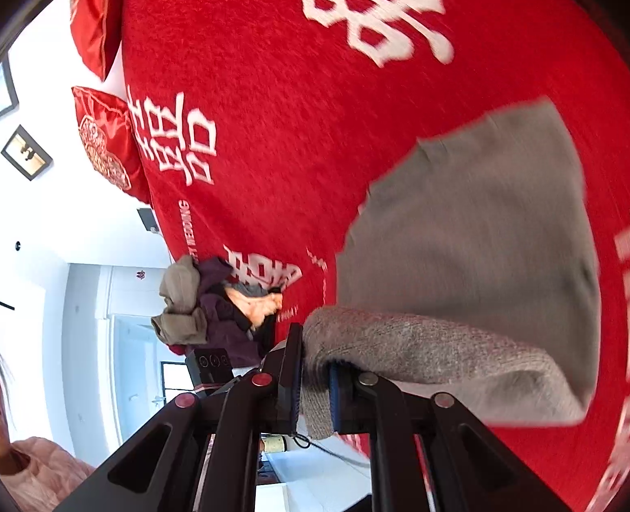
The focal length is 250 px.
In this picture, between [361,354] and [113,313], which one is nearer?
[361,354]

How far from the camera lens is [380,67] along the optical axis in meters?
0.235

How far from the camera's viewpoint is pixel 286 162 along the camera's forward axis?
16.76 inches

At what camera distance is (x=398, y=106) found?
280 millimetres

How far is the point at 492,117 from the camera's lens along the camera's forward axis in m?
0.198

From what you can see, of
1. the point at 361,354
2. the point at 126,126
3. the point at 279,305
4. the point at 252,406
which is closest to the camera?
the point at 252,406

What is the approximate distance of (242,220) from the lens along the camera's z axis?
66.2 cm

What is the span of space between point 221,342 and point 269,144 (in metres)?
0.845

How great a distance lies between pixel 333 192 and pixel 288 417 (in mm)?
430

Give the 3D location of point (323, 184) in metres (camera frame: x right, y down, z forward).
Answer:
(0.015, -0.131, 0.450)

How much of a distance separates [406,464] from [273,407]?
0.048 meters

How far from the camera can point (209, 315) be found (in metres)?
0.958

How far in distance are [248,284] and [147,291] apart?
2854 millimetres

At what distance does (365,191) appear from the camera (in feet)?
1.431

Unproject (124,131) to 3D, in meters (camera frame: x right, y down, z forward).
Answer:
(-0.475, -0.320, 0.434)

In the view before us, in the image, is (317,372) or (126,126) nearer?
(317,372)

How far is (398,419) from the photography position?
0.060 metres

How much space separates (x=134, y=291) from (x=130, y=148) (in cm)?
326.6

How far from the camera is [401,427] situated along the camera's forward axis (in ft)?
0.187

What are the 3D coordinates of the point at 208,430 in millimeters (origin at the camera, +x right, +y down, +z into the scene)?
(-37, 60, 66)

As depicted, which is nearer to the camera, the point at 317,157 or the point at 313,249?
the point at 317,157

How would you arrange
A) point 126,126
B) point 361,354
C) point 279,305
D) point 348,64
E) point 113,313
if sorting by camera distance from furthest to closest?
point 113,313, point 279,305, point 126,126, point 348,64, point 361,354

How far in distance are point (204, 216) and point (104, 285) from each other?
3.545 m
